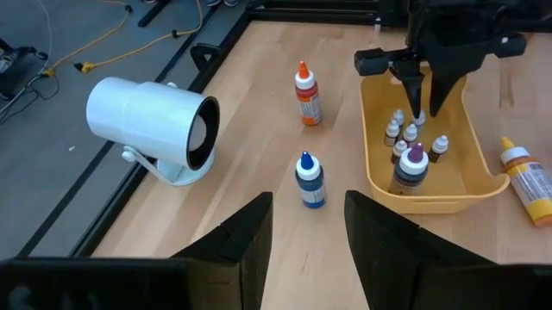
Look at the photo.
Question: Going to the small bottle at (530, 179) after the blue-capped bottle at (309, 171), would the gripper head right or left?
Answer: Right.

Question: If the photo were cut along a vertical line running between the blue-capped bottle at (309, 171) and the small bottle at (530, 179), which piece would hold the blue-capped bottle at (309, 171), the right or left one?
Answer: Left.

